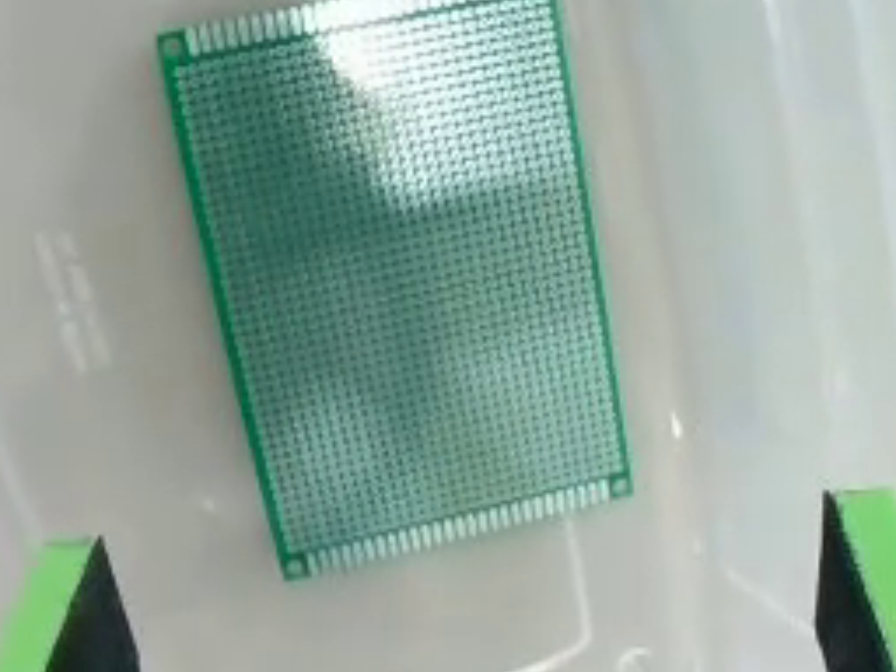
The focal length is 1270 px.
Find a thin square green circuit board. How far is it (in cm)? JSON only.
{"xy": [379, 141], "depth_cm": 25.5}
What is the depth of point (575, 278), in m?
0.27
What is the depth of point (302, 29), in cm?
24.7
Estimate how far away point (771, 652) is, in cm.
29.3
